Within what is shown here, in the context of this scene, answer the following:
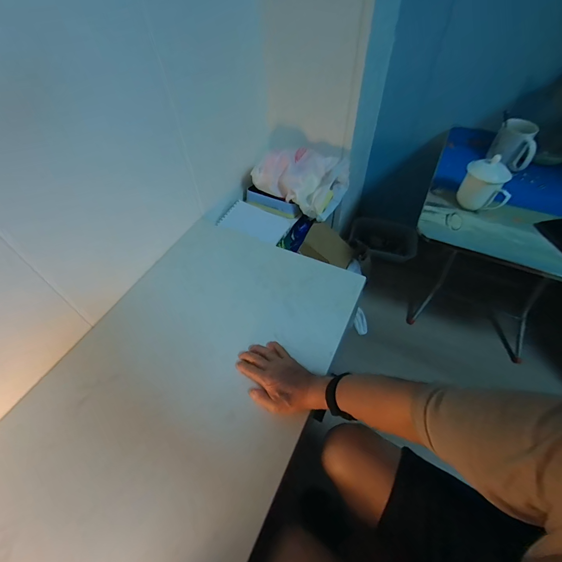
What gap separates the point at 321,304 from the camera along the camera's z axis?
701 mm

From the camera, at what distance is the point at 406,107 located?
3.884ft

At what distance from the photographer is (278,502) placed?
648 millimetres

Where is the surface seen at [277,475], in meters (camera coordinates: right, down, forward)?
(-0.006, 0.315, 0.489)

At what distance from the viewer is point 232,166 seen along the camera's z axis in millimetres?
1083

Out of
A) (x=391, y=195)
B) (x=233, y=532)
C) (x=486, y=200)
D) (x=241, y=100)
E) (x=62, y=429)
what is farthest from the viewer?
(x=391, y=195)

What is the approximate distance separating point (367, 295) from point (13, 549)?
115.1 centimetres

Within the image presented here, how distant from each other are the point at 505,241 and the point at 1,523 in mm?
1096

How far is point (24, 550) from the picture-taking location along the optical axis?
0.438 metres

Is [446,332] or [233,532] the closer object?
[233,532]

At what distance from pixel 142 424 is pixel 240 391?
0.603 ft

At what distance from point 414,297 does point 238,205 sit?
2.927ft

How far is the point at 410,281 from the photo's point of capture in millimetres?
1387

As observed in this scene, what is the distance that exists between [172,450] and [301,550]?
0.254 m

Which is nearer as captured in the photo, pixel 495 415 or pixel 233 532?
pixel 495 415

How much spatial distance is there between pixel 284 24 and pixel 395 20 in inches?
14.95

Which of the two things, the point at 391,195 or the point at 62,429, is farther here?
the point at 391,195

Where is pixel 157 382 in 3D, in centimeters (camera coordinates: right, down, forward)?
(-24.1, 19.8, 58.7)

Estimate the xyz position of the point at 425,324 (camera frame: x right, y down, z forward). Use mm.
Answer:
(562, 168, 1172)

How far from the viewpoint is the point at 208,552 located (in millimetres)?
436

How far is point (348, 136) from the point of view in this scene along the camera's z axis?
948mm

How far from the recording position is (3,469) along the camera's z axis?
0.497 meters

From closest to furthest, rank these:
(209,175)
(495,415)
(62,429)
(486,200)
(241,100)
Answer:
(495,415)
(62,429)
(486,200)
(241,100)
(209,175)
